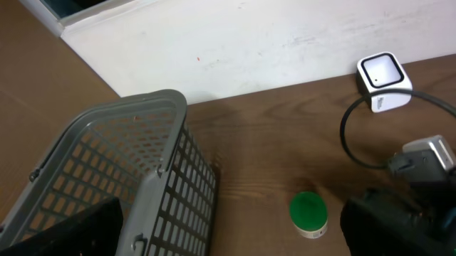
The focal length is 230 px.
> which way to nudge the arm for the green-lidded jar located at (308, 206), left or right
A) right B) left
A)
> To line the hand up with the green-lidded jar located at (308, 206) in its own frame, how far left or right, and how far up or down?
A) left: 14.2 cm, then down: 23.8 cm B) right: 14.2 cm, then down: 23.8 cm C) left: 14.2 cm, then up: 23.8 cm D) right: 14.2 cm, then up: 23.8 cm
B)
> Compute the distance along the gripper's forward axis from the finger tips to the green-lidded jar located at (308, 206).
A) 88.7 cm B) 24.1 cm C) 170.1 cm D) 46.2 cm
B)
